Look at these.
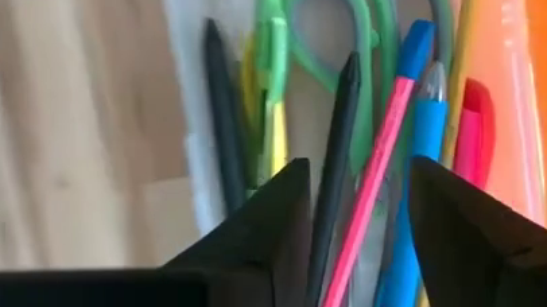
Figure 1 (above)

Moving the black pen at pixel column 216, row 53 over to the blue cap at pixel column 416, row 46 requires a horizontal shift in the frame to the right.
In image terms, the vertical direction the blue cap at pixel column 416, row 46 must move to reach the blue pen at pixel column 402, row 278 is down.
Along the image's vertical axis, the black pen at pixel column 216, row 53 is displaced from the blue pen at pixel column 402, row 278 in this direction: up.
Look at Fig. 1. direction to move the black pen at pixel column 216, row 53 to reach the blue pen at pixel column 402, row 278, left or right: right
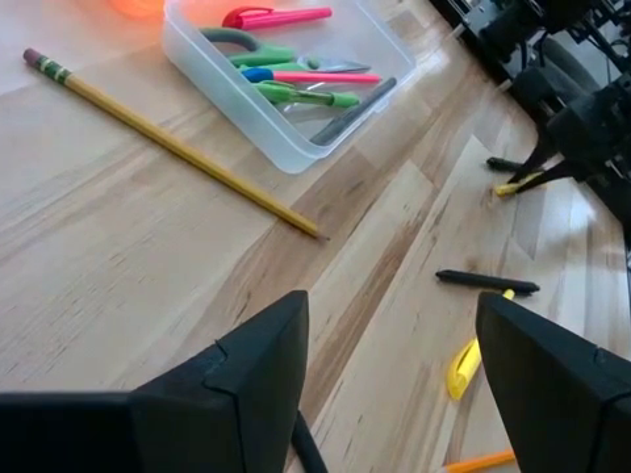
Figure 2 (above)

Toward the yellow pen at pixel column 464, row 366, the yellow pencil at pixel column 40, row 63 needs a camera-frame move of 23.8 cm to the right, 18.0 cm down and 8.3 cm forward.
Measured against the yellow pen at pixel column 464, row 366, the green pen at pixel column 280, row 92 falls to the left in the image.
